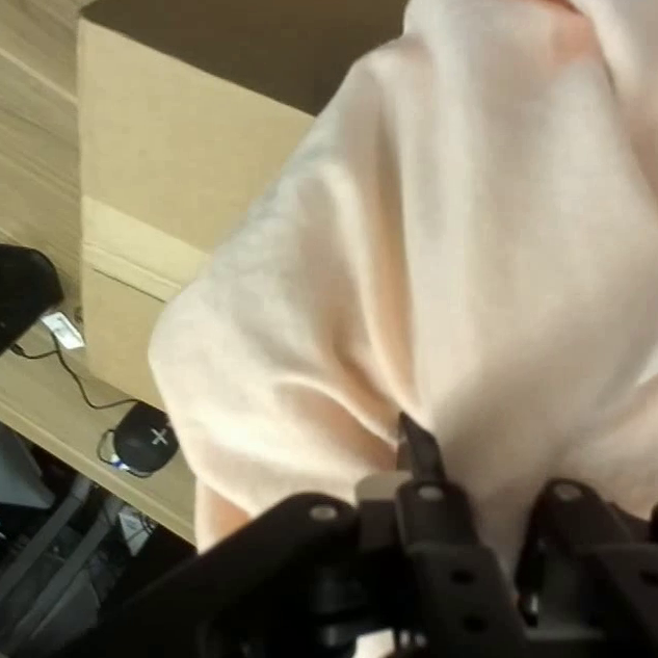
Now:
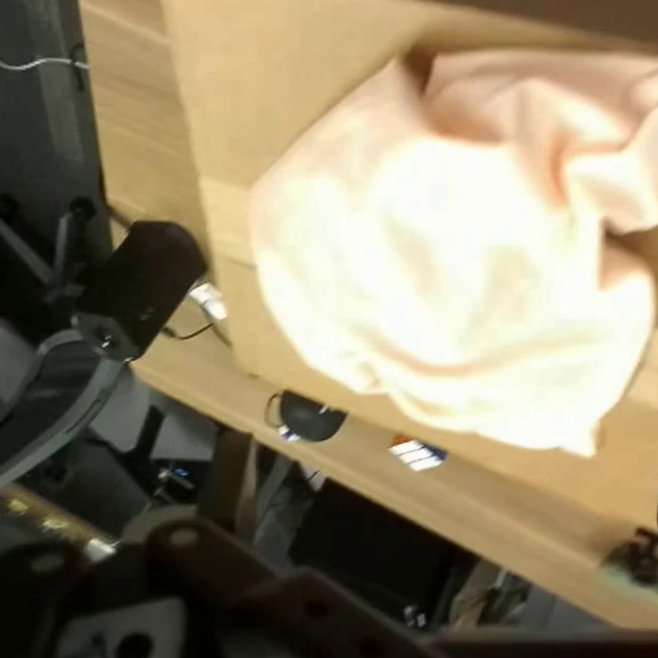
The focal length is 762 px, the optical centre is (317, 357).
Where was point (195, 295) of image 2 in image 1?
[47, 322]
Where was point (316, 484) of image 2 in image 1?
[135, 547]
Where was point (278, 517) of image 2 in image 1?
[91, 580]
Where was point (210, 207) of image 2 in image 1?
[88, 223]
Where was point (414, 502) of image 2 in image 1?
hidden
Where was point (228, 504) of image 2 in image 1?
on the gripper
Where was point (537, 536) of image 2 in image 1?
hidden
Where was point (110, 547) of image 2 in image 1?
out of view
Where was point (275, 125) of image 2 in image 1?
[152, 164]
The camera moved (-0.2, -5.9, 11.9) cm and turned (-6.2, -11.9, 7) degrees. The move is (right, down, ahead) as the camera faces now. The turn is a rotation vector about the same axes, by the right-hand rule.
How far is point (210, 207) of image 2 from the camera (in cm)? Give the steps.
In image 1: (88, 223)
Lens distortion: small
Without the rotation = (88, 223) rotated by (6.2, 11.9, -7) degrees = (230, 163)
Shift in y = 163 - 207 = -44 px
Pixels from centre = 163 - 357 = -194 px
Depth = (focal length × move down - pixels from centre × move ahead) / shift = (762 × (-5.9) - (-194) × 11.9) / (-44) = (-4495.8 - (-2308.6)) / (-44) = -2187.2 / (-44) = 49.7 cm
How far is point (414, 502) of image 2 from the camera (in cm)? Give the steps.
In image 1: hidden, so can't triangulate
Depth by eye ≈ 131.7 cm
